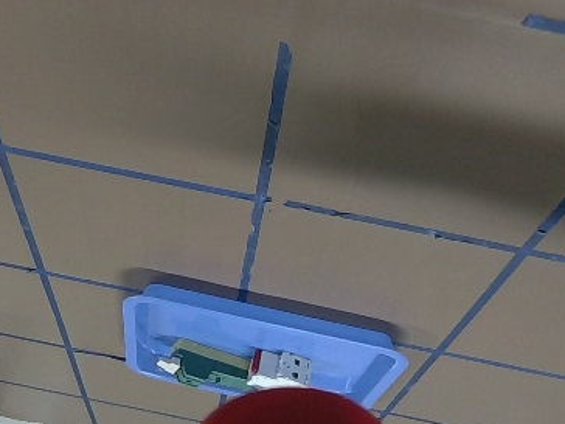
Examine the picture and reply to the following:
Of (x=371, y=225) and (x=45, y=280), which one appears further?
(x=45, y=280)

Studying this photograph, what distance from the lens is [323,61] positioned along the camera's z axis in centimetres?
49.7

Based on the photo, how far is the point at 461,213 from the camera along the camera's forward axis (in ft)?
2.023

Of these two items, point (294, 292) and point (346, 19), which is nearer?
point (346, 19)

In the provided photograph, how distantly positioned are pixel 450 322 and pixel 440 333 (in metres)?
0.030

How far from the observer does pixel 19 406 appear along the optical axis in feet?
4.355

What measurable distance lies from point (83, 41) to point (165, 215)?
21.7 centimetres

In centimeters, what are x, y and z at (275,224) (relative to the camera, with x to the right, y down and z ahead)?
(-0.7, 1.2, 67.3)

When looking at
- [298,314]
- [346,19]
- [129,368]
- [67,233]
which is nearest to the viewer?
[346,19]

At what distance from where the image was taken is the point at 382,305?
30.39 inches

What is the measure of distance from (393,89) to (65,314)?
59.1cm

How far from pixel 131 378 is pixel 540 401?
1.933 ft

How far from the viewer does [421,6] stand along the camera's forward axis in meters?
0.451

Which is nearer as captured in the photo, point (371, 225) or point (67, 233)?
point (371, 225)

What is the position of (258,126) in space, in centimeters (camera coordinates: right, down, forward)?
(-1.9, -6.6, 56.2)

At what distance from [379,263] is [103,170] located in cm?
27.6

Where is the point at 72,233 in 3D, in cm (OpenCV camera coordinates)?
(-22.0, 2.3, 74.5)

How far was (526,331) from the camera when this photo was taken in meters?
0.774

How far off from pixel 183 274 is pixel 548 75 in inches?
17.30

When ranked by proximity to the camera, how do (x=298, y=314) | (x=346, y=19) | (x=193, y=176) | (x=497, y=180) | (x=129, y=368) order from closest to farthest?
1. (x=346, y=19)
2. (x=497, y=180)
3. (x=193, y=176)
4. (x=298, y=314)
5. (x=129, y=368)

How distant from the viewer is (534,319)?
0.748m

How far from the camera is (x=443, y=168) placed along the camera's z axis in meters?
0.572

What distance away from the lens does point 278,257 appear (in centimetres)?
72.1
